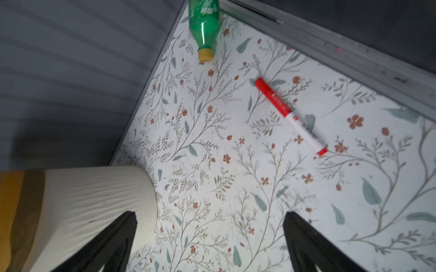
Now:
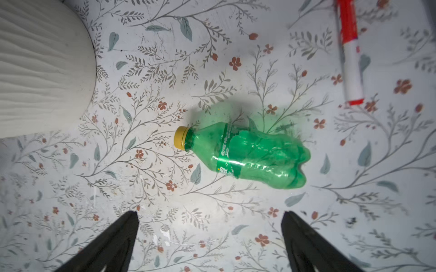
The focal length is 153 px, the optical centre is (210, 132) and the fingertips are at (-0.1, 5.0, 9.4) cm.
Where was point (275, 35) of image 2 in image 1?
[242, 130]
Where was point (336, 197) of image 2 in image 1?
[374, 248]
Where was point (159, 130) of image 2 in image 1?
[199, 225]
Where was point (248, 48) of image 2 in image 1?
[230, 146]
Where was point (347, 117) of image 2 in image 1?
[326, 164]
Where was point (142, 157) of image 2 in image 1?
[195, 251]
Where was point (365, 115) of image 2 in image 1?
[341, 157]
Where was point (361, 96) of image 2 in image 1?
[323, 147]
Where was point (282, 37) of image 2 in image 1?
[246, 129]
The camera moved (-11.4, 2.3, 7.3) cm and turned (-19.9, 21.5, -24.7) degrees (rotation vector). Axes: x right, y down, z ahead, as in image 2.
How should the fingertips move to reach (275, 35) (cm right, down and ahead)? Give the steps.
Match in image 1: (242, 130)
Lens distortion: small
With the camera's turn undone = (242, 130) rotated by (19.9, -21.5, 24.7) degrees = (195, 78)
Disparity in x = 195 - 275 = -80 px
Pixels from centre = 195 - 210 = -15 px
Depth = (focal length * move right - pixels from centre * move ahead) / disparity = (153 * (-11.4) - (-15) * 7.3) / (-80) = (-1744.2 - (-109.5)) / (-80) = -1634.7 / (-80) = 20.4 cm
Right of the camera: about 8.8 cm
Down from the camera: about -12.2 cm
From the fingertips = (right, down, depth) - fingertips = (8.8, -12.2, 20.4) - (-0.1, 5.0, 9.4) = (8.9, -17.2, 11.0) cm
Between the fingers? no
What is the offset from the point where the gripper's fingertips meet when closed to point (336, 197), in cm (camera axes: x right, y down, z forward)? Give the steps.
Match in image 1: (374, 248)
Lens distortion: small
With the camera's turn undone = (374, 248) rotated by (19.9, -21.5, 24.7) degrees = (238, 194)
Disparity in x = 238 - 336 = -98 px
Pixels from centre = 238 - 210 = 28 px
Depth = (focal length * move right - pixels from centre * move ahead) / disparity = (153 * (-11.4) - 28 * 7.3) / (-98) = (-1744.2 - 204.4) / (-98) = -1948.6 / (-98) = 19.9 cm
Right of the camera: about 16.5 cm
Down from the camera: about 7.9 cm
From the fingertips = (right, down, depth) - fingertips = (16.5, 7.9, 19.9) - (-0.1, 5.0, 9.4) = (16.6, 2.9, 10.5) cm
Between the fingers? no
